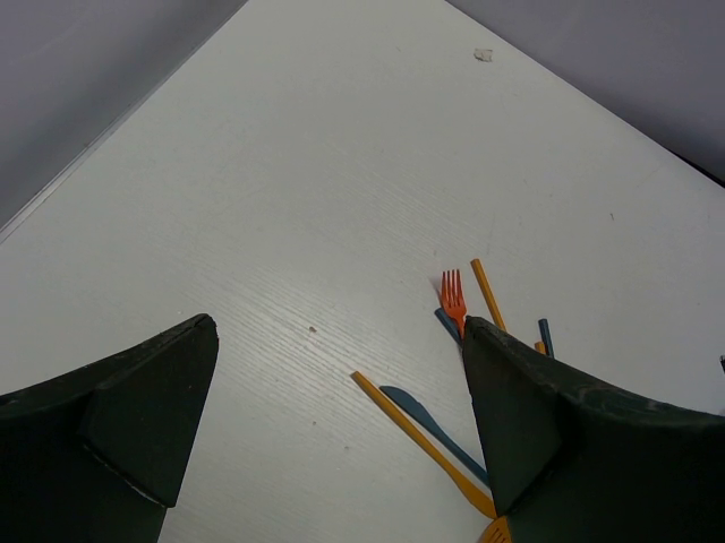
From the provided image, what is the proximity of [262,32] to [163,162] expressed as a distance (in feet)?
0.665

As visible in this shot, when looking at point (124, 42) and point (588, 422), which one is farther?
point (124, 42)

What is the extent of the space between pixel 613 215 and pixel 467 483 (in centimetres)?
38.1

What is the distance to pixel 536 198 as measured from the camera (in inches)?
20.75

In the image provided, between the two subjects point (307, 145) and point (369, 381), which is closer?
point (369, 381)

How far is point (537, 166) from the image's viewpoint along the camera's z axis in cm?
54.4

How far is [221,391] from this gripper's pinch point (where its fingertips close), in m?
0.248

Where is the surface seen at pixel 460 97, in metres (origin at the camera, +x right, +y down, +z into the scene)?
(0.132, -0.221, 0.548)

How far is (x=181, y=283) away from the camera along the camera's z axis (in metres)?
0.382

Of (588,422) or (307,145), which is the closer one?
(588,422)

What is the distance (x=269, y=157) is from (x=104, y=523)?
0.399m

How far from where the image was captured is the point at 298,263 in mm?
417

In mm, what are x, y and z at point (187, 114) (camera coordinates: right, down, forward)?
(-165, -160, 438)

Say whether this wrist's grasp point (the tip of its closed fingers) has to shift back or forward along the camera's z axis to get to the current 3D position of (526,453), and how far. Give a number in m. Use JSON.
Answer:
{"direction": "back", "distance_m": 0.057}

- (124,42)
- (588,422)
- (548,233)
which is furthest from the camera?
(548,233)

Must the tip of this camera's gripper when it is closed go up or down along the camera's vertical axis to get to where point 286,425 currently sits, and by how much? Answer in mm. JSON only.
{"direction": "down", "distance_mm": 107}

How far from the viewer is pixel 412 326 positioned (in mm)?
428

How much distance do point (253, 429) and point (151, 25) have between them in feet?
1.305

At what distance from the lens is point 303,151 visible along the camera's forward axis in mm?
461

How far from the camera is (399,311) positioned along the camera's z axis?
16.88 inches

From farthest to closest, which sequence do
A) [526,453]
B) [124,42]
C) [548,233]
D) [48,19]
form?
[548,233], [124,42], [48,19], [526,453]

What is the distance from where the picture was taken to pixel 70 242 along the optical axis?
369 millimetres

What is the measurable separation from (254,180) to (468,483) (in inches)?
13.51

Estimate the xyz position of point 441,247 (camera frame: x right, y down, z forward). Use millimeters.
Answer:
(92, -30, 467)

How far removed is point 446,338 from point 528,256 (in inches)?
5.78

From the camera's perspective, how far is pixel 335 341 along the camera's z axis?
40.2 cm

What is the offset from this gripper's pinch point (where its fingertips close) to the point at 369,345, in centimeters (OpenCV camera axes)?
(2.0, 4.7, 26.0)
